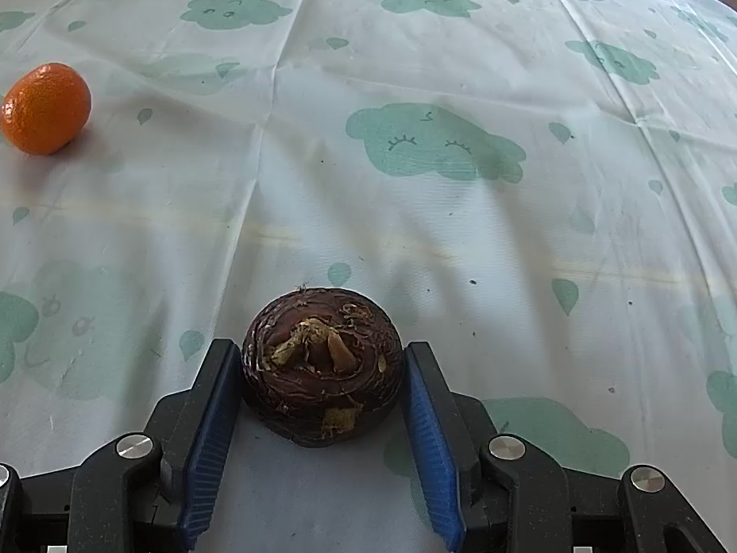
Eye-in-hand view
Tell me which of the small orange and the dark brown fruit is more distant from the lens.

the small orange

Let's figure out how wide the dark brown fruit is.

3.7 centimetres

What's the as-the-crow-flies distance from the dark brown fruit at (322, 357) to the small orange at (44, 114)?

14.2 centimetres

